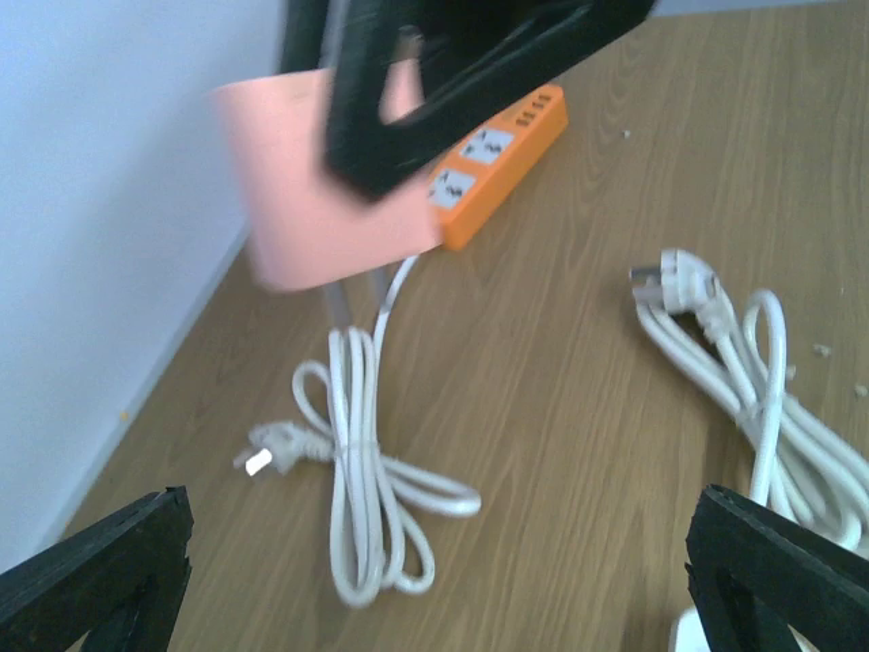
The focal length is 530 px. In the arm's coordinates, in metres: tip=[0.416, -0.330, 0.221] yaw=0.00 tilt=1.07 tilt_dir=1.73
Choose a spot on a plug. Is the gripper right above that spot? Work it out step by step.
Plug: at (283, 443)
Spot straight below the gripper: (560, 629)
Offset right in the image ≈ -0.155 m
Offset up in the image ≈ 0.107 m
Image right, in the arm's axes = (cos(yaw), sin(yaw)) = (cos(0.00), sin(0.00)) = (1.000, 0.000)
Image up, in the arm's axes = (-sin(yaw), cos(yaw)) = (0.000, 1.000)
Move = offset right × image right + offset up × image up = -0.155 × (1.000, 0.000) + 0.107 × (0.000, 1.000) = (-0.155, 0.107) m
Goal = tip + move = (0.416, -0.330) + (-0.155, 0.107) = (0.261, -0.223) m
Length of the move = √((-0.155)² + 0.107²) = 0.188 m
Lined up (within 0.02 m)? 0.188 ≥ 0.02, so no
